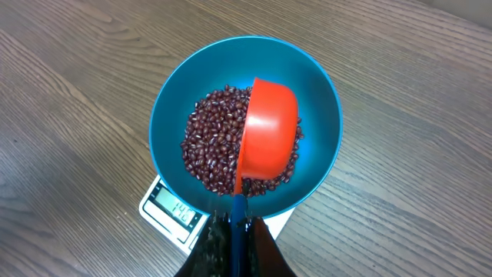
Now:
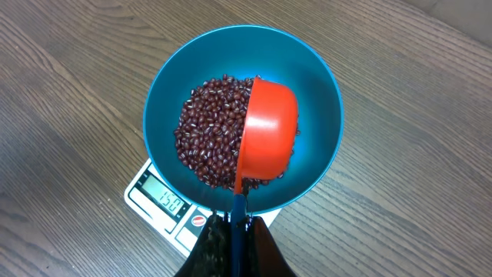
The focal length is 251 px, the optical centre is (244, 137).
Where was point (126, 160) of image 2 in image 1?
[140, 174]
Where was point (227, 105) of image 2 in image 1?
[230, 115]
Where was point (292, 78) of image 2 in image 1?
[292, 83]
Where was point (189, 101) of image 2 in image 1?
[193, 113]
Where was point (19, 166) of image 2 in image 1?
[44, 186]
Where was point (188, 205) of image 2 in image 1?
[200, 215]
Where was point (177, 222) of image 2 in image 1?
[190, 232]
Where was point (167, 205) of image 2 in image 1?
[179, 216]
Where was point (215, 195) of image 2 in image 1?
[222, 203]
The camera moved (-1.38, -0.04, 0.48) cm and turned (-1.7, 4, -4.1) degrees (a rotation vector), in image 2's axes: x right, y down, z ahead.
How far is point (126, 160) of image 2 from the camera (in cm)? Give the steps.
Same point in image 1: (140, 174)
Lens distortion: small
With the camera's turn undone = (140, 174) rotated by (1.7, -4, 4.1) degrees = (117, 159)
Parallax in x = 117 - 126 = -9 px, too small to triangulate
Depth by eye ≈ 30.9 cm
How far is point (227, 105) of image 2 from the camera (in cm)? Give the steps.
Same point in image 1: (230, 115)
Lens distortion: small
With the camera's turn undone = (230, 115) rotated by (1.7, -4, 4.1) degrees = (214, 106)
Parallax in x = 214 - 227 = -13 px
Pixels from centre = 214 - 244 = -30 px
Depth = (focal length · move right - pixels from centre · move ahead) / parallax = (251 · (-1.38) - (-30) · 0.48) / (-13) = (-346.38 - (-14.4)) / (-13) = -331.98 / (-13) = 25.5 cm
